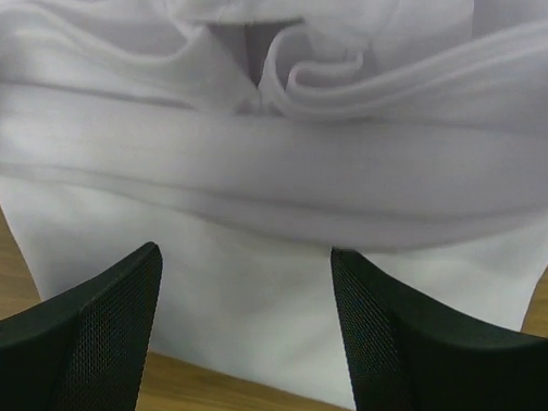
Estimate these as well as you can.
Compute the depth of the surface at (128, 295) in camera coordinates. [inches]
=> Close to 4.5 inches.
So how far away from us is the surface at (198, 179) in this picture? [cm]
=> It's 14.2 centimeters away.
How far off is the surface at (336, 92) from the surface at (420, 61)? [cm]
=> About 2.3 centimeters apart.
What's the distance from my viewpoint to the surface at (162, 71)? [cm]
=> 12.3 centimeters from the camera.
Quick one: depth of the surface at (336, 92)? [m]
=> The depth is 0.117 meters.
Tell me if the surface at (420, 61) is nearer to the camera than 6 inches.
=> yes
